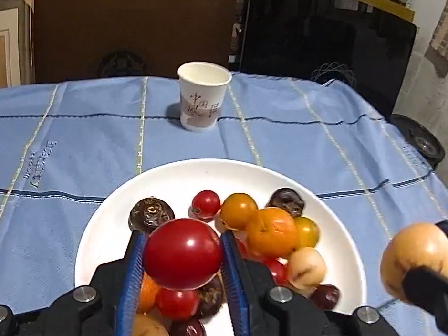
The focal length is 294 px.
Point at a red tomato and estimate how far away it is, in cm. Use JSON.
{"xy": [182, 254], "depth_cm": 10.2}
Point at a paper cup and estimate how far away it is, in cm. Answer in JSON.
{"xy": [204, 101], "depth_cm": 38.5}
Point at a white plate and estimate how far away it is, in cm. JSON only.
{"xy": [338, 230], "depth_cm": 26.6}
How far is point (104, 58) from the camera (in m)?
1.121
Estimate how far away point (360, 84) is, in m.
1.253
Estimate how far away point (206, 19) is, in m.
1.094
